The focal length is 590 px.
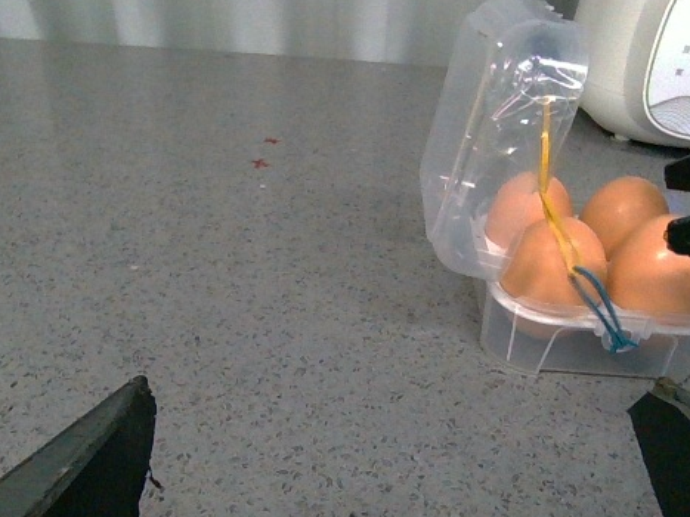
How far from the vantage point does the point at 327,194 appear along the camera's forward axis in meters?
0.403

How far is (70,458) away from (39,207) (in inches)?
13.05

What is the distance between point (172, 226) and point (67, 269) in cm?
6.7

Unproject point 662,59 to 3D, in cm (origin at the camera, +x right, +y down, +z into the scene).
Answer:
(24.2, -15.1, 45.1)

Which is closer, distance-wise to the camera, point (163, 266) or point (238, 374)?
point (238, 374)

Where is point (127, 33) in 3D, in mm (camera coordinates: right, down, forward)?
(-275, -286, 750)

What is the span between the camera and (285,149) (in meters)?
0.471

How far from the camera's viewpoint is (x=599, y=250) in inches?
9.71

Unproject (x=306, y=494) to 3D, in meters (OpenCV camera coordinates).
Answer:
(-0.013, 0.080, 0.198)

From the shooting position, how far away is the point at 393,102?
0.607 metres

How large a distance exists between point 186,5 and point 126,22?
83mm

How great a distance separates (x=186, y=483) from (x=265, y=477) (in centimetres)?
2.7

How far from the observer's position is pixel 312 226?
0.362 metres

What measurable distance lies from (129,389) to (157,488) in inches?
4.79

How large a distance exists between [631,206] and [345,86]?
16.83 inches

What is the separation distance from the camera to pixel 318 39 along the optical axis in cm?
74.2

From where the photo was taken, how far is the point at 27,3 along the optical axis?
737mm

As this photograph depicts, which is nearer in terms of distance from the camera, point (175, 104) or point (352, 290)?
point (352, 290)

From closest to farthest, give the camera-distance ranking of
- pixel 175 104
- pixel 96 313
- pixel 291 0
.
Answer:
pixel 96 313
pixel 175 104
pixel 291 0

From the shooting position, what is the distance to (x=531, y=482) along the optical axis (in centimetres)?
20.7

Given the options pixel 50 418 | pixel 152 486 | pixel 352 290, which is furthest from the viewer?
pixel 352 290

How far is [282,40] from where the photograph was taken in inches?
29.35

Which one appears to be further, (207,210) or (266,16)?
(266,16)
